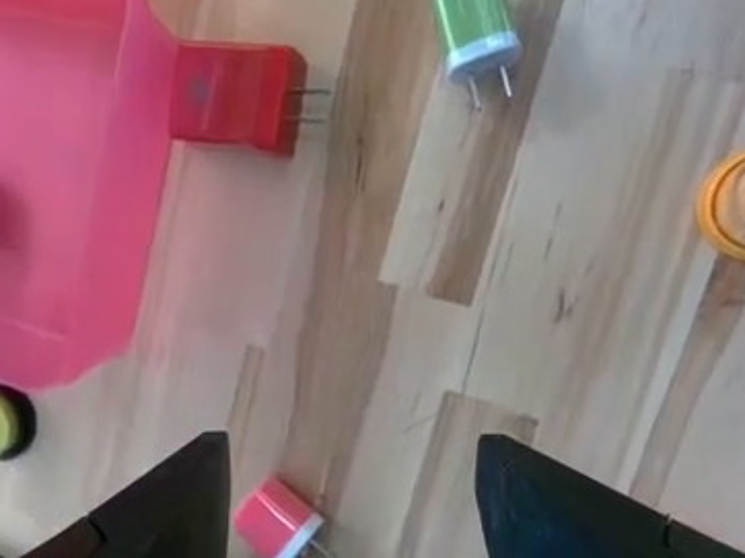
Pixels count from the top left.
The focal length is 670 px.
Measured along the camera's axes, the move that sends the pink plug block located at (282, 521) to where the red block located at (237, 97) is comes to 2 centimeters to the left, 19 centimeters up and 1 centimeter back.
Compared with the green plug, the pink plug block located at (282, 521) sits to the left in the photo.
the on-screen vertical direction for getting the green plug to the pink plug block located at (282, 521) is down
